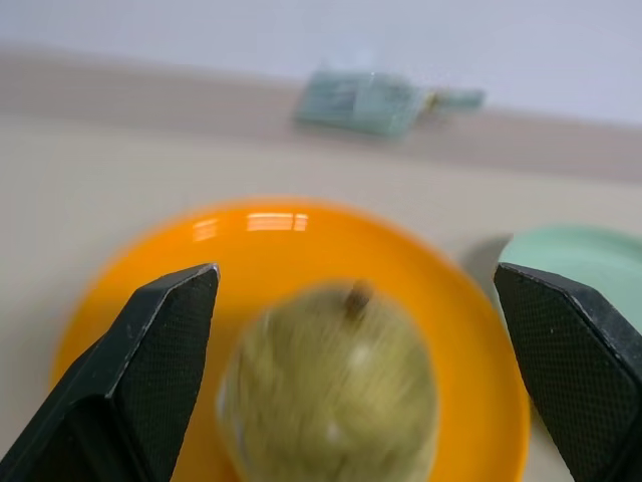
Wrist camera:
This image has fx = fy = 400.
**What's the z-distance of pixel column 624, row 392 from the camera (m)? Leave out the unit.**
0.060

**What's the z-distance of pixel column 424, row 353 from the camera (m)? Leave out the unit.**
0.120

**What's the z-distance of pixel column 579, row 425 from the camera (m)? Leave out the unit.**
0.070

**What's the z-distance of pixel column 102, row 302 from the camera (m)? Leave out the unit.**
0.168

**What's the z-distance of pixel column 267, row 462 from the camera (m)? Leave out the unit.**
0.107

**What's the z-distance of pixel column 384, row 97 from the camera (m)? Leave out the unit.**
0.435

